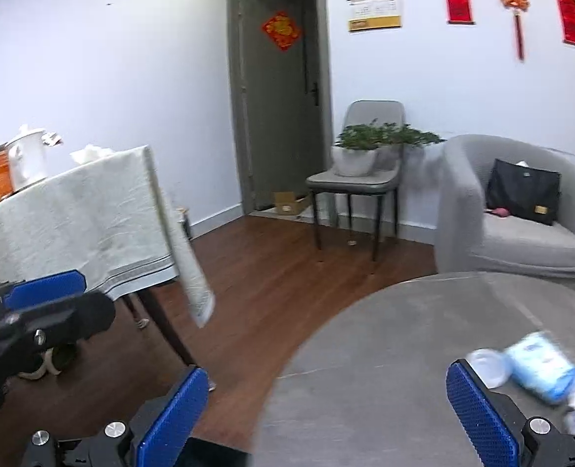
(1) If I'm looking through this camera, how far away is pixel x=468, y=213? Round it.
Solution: It's 3 ft away.
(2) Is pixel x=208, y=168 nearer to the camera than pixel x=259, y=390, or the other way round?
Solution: That would be pixel x=259, y=390.
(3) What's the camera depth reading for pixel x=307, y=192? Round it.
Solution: Pixel x=307, y=192 sits about 9 ft away.
